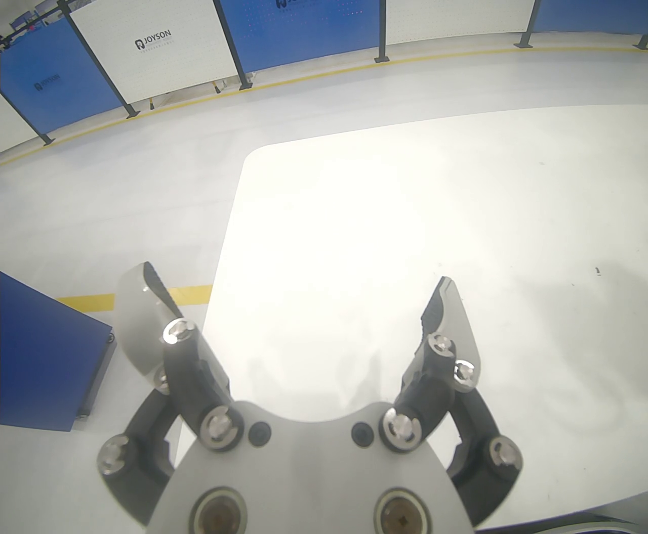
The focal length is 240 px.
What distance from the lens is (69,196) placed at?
6.619ft

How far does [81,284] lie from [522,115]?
2128mm

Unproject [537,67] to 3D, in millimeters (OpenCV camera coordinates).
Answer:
(1933, -1733, 1869)

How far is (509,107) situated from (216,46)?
2643 millimetres

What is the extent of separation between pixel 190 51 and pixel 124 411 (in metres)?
3.091

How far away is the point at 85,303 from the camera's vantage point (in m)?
1.329

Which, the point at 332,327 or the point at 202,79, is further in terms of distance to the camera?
the point at 202,79

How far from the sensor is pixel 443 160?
42.4cm

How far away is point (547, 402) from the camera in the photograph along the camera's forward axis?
201 mm

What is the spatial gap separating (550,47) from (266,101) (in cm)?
289.5

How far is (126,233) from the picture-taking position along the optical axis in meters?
1.580

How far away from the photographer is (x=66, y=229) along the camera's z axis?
1.753m

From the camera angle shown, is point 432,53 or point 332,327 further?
point 432,53

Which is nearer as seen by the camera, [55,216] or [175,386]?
[175,386]

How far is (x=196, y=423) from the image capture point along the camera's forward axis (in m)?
0.063

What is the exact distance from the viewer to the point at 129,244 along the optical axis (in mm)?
1513

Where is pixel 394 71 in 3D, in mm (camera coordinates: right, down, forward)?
(732, -1808, 2157)
